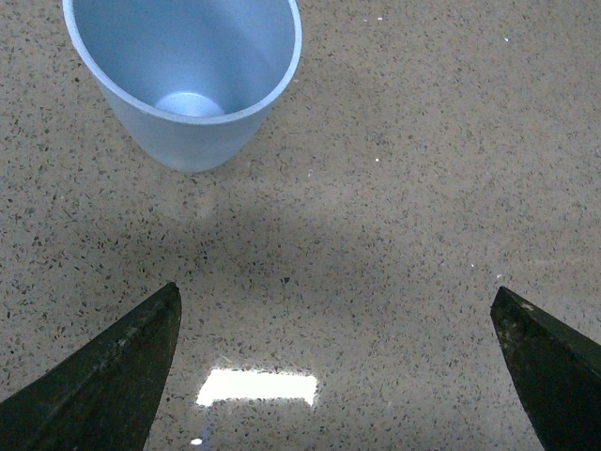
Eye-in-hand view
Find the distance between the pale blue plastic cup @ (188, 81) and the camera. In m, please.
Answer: 0.219 m or so.
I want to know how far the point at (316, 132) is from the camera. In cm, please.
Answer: 25.2 cm, roughly.
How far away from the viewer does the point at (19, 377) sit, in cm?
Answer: About 18.1 cm.
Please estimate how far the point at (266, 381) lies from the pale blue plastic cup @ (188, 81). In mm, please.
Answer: My estimate is 181 mm.
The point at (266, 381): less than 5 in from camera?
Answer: No
